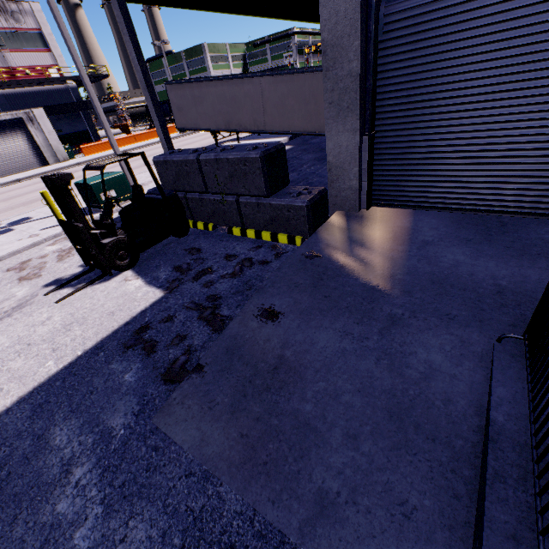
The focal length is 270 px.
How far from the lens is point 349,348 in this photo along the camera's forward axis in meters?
3.22

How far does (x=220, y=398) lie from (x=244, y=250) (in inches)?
146

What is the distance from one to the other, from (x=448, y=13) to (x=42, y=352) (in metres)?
8.10

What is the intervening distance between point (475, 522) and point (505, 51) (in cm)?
564

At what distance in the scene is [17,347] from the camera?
463 centimetres

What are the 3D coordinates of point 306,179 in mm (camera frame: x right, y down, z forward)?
(1465, -4316, 12500)

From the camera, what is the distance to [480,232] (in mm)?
4633

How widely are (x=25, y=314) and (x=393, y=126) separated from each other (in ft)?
26.4

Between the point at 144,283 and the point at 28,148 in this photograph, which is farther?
the point at 28,148

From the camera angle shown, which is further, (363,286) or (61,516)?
(363,286)

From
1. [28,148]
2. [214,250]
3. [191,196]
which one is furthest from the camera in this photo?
[28,148]

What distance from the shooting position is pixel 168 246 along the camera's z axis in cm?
711

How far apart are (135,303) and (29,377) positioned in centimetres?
179

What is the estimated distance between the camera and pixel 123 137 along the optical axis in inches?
1309

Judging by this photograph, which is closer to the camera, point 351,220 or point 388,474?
point 388,474

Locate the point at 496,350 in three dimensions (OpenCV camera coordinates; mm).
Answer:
(2240, 767, 2773)

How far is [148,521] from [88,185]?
35.2 feet

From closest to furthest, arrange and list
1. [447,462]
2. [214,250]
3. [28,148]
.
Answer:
[447,462] → [214,250] → [28,148]

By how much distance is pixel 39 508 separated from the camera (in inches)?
102

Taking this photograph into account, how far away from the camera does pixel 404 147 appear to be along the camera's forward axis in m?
5.24

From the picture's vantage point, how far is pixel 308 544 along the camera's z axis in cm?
209

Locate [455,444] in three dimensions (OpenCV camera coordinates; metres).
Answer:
(1.53, 1.44, 2.32)

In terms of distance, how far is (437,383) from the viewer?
2.71 meters
